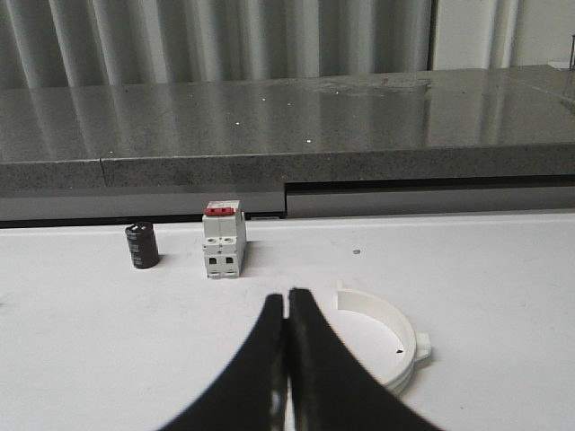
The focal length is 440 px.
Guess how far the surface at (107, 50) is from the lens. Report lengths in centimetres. 107.0 centimetres
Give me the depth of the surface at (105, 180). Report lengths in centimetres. 56.5 centimetres
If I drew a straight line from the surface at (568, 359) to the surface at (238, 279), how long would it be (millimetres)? 301 millimetres
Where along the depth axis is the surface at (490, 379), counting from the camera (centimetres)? 33.6 centimetres
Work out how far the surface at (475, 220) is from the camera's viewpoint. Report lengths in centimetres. 56.4 centimetres
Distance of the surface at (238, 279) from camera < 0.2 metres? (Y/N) N
